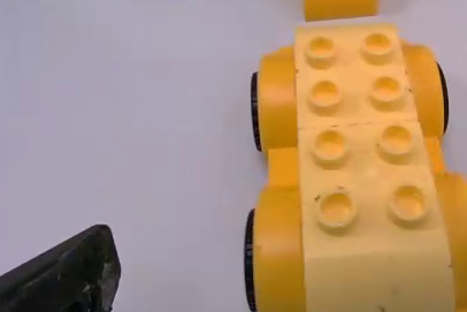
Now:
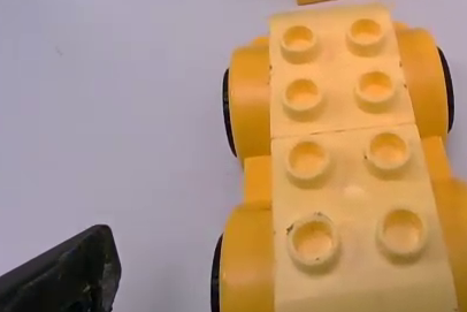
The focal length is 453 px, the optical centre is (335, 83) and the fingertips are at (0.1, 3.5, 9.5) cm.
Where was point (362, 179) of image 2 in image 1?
[375, 163]
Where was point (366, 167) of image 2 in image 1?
[378, 153]
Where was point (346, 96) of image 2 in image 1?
[362, 95]
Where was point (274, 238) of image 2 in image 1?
[302, 209]
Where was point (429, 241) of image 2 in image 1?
[429, 210]
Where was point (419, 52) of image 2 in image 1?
[420, 65]
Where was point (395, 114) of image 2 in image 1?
[401, 112]
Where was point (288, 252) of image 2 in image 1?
[315, 218]
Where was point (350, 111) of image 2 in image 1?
[365, 108]
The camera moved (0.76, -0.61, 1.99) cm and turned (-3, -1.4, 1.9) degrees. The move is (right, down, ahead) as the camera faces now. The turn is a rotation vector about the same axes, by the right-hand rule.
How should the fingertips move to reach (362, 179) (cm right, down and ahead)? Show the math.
Same point in image 1: (375, 163)
Lens distortion: small
Without the rotation = (375, 163) rotated by (3, 1.4, -1.9) degrees = (388, 137)
Parallax in y = 137 − 179 = -42 px
Pixels from centre = 137 − 83 = 54 px
Depth = (focal length × move down − pixels from centre × move ahead) / parallax = (453 × (-0.61) − 54 × 1.99) / (-42) = (-276.33 − 107.46) / (-42) = -383.79 / (-42) = 9.1 cm
Right of the camera = (x − centre x) × depth / focal length = (362 − 335) × 9.1 / 453 = 0.5 cm
Down from the camera = (y − centre y) × depth / focal length = (179 − 83) × 9.1 / 453 = 1.9 cm
Offset = (right, down, depth) − fingertips = (0.5, 1.9, 9.1) − (0.1, 3.5, 9.5) = (0.4, -1.6, -0.4) cm
Would closing now pinch that exact spot? maybe
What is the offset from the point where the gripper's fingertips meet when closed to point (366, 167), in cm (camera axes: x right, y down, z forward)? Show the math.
Same point in image 1: (378, 153)
Lens distortion: small
Without the rotation = (378, 153) rotated by (3, 1.4, -1.9) degrees = (391, 127)
Parallax in y = 127 − 167 = -40 px
Pixels from centre = 127 − 83 = 44 px
Depth = (focal length × move down − pixels from centre × move ahead) / parallax = (453 × (-0.61) − 44 × 1.99) / (-40) = (-276.33 − 87.56) / (-40) = -363.89 / (-40) = 9.1 cm
Right of the camera = (x − centre x) × depth / focal length = (366 − 335) × 9.1 / 453 = 0.6 cm
Down from the camera = (y − centre y) × depth / focal length = (167 − 83) × 9.1 / 453 = 1.7 cm
Offset = (right, down, depth) − fingertips = (0.6, 1.7, 9.1) − (0.1, 3.5, 9.5) = (0.5, -1.8, -0.4) cm
Would closing now pinch that exact spot? maybe
